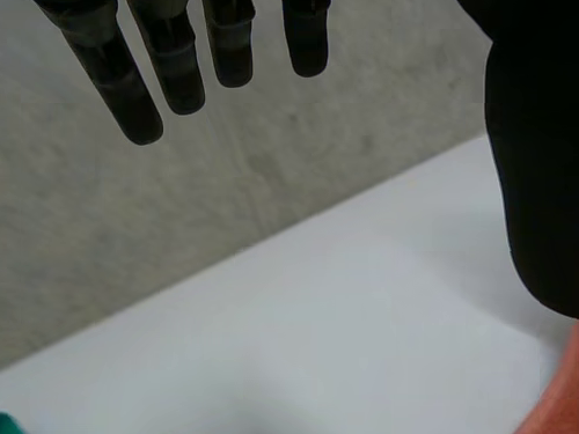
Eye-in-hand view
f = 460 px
3D dist the point at (469, 61) to the point at (504, 262) ... 494 mm.
camera-to-point at (504, 262) distance ... 433 mm.
the point at (49, 288) z-depth ... 571 mm.
the point at (48, 110) depth ... 542 mm.
the point at (469, 61) camera depth ... 794 mm.
front-most of the point at (526, 432), the point at (31, 384) ... The point at (526, 432).
the point at (372, 254) depth from viewpoint ... 529 mm.
